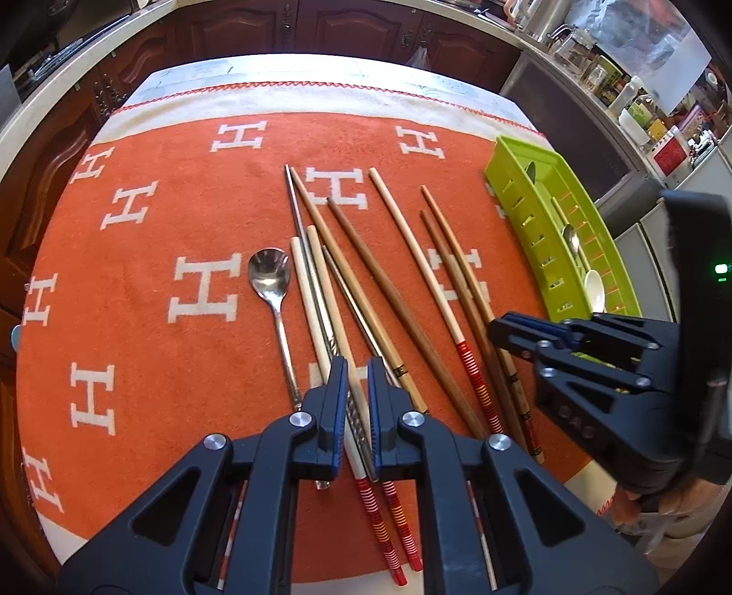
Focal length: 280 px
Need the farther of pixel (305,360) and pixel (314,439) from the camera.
pixel (305,360)

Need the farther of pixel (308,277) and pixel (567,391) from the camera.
pixel (308,277)

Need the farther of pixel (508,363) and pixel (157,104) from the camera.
pixel (157,104)

